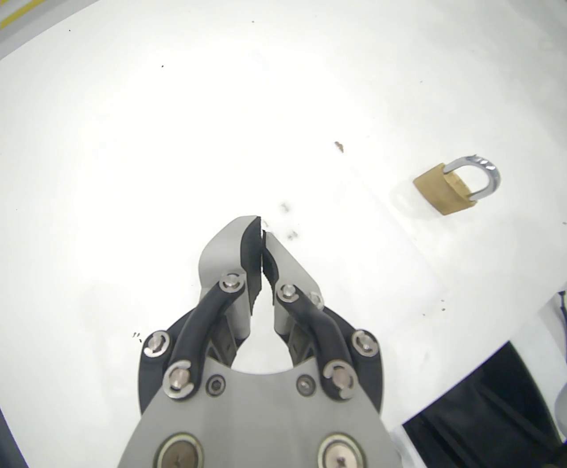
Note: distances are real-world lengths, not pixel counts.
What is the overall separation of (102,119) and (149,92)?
2.25 inches

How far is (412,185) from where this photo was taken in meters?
0.204

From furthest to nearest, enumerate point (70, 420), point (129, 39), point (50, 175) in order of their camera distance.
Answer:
1. point (129, 39)
2. point (50, 175)
3. point (70, 420)

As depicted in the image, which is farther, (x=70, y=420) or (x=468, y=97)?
(x=468, y=97)

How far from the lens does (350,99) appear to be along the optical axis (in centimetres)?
21.7

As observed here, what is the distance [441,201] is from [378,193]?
0.184 feet

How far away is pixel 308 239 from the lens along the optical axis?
7.63 inches

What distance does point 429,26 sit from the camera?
0.768ft

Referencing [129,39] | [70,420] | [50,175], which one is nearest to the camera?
[70,420]

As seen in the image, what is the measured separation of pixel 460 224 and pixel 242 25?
0.318 m

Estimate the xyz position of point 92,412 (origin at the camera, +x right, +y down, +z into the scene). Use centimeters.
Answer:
(-15.5, 15.5, 16.9)

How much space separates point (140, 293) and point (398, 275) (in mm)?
233

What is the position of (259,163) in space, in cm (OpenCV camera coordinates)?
(-0.9, -7.1, 20.4)

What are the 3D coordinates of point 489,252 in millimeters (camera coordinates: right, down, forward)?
(218, 15, 195)

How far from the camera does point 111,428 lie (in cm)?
16.7

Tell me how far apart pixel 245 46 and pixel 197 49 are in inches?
2.09

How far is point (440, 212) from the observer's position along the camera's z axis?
19.9 centimetres

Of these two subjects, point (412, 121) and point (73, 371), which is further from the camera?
point (412, 121)

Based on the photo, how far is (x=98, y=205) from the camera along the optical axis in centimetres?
19.7

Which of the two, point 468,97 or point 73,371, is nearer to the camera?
point 73,371

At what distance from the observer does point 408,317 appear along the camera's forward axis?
18.4cm

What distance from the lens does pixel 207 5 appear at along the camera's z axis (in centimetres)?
23.1

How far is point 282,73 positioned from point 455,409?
762 millimetres
